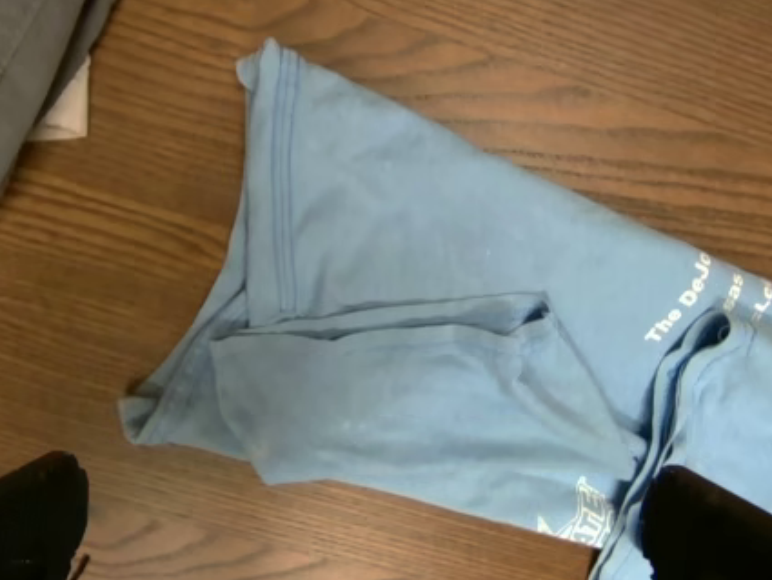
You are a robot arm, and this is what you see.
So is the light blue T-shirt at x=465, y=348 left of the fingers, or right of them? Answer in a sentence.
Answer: That's right.
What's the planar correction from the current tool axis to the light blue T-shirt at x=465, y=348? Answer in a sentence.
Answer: Move the gripper 5.0 cm right and 9.4 cm down.
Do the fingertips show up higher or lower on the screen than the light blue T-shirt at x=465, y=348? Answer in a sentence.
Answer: The fingertips are lower in the shot.
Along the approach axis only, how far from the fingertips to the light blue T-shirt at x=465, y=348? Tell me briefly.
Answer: 18.6 cm from the fingertips.
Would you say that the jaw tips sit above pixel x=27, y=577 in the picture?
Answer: Yes.
